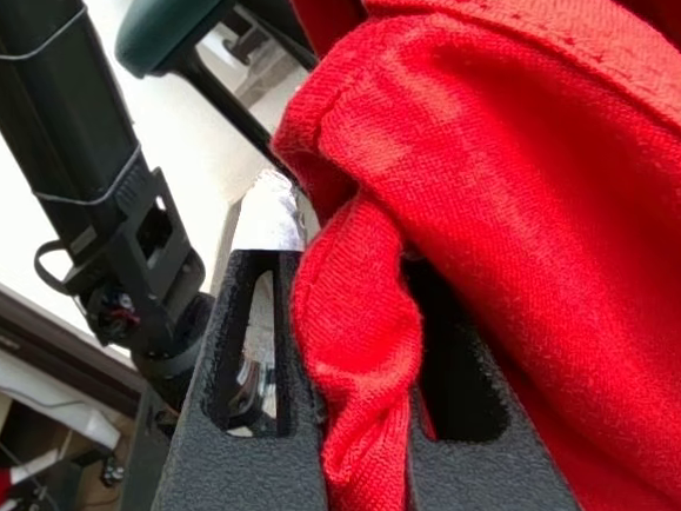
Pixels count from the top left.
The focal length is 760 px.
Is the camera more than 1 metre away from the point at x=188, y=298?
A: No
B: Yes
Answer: A: No
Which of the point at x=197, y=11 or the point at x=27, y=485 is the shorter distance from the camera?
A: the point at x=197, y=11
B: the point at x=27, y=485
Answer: A: the point at x=197, y=11
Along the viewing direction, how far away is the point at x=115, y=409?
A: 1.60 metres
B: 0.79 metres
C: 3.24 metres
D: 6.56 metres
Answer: A: 1.60 metres
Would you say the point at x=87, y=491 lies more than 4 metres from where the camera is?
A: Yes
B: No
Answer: B: No
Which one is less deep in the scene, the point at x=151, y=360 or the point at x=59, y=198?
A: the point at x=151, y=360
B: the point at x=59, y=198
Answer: B: the point at x=59, y=198
